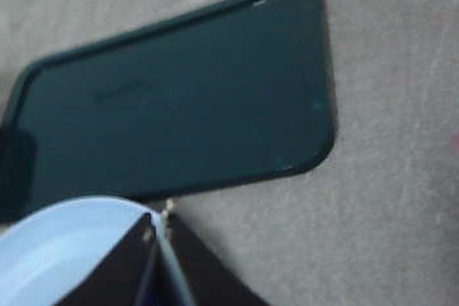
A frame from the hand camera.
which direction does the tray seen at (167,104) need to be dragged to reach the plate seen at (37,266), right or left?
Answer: left
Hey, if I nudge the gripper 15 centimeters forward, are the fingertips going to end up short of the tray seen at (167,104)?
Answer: yes
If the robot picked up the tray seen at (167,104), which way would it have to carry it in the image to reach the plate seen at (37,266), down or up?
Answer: down
